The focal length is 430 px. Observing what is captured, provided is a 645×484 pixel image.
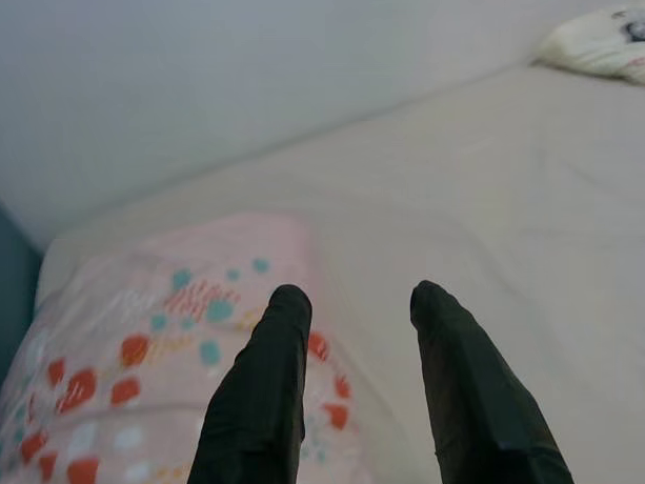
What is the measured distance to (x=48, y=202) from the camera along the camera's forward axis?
2.711ft

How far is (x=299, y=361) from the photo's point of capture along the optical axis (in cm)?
8.0

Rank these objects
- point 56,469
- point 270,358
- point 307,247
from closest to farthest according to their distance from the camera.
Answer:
point 270,358 < point 56,469 < point 307,247

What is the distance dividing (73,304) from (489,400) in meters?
0.51

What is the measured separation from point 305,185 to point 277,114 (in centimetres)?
19.8

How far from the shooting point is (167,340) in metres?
0.40

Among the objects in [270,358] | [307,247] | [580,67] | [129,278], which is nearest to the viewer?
[270,358]

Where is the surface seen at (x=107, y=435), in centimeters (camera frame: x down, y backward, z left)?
(15.2, -34.0, 16.8)

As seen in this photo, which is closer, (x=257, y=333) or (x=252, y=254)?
(x=257, y=333)

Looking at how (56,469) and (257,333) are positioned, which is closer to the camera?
(257,333)

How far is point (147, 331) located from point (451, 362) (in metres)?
0.39

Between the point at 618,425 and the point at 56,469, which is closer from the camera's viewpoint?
the point at 56,469

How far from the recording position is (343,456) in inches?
13.81

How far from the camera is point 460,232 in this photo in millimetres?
665

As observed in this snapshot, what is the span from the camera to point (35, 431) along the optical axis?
36.4 cm

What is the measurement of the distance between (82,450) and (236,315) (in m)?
0.16

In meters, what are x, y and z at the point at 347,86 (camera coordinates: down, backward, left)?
(-0.339, -0.934, -0.055)

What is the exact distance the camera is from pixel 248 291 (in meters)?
0.46

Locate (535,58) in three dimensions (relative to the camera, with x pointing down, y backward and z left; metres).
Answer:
(-0.486, -1.120, -0.562)

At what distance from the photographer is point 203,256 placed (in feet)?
1.65

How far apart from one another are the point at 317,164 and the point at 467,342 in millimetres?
802

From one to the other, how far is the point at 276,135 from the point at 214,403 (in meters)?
0.90

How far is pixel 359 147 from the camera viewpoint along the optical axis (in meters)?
0.89
